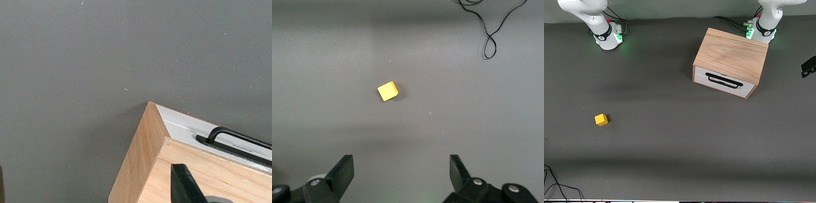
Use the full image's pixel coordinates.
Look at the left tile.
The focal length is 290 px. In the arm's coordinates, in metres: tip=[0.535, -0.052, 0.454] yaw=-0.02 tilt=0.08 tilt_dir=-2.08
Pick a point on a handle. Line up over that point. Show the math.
Handle: at (256, 150)
Spot straight below the gripper: (109, 70)
Error right in the picture ~ 0.260 m
Error up in the picture ~ -0.127 m
Picture right, in the arm's axes = (cos(yaw), sin(yaw)) = (cos(-0.02), sin(-0.02)) = (1.000, -0.020)
Picture up, in the arm's axes = (-sin(yaw), cos(yaw)) = (0.020, 1.000)
Move = error right * picture right + error up * picture up = 0.260 * (1.000, -0.020) + (-0.127) * (0.020, 1.000) = (0.257, -0.132) m
New position = tip + move = (0.535, -0.052) + (0.257, -0.132) = (0.792, -0.184) m
Distance to move = sqrt(0.257**2 + (-0.132)**2) = 0.289 m
Lined up before the move (within 0.02 m)? 0.289 >= 0.02, so no
